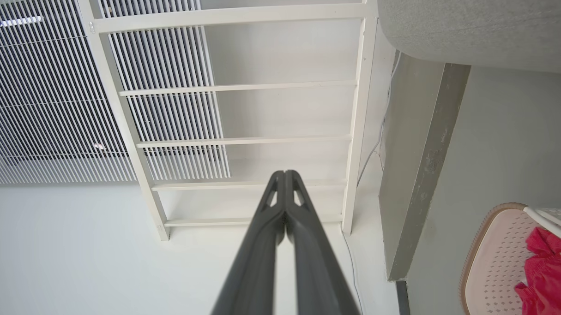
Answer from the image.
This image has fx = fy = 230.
In this photo, does pixel column 253, row 53 lie less than 0.6m from the point the shot was taken from? Write 1 for yes and 0 for no.
Answer: 0
distance camera pixel column 135, row 210
I need it in meters.
Answer: 0.995m
Tell me the distance from the viewpoint to pixel column 131, row 208. I need it in meters.
Answer: 0.996m
Distance of pixel column 97, row 194 from the lens in meters?
Answer: 1.007m
Can you tell how far pixel column 223, row 232 is from the camera in meters?
Answer: 0.983m
What's the depth to pixel column 132, row 233 in meters?
Answer: 0.966m
From this vantage point, how far off is pixel column 78, row 281 in meters?
Answer: 0.900m
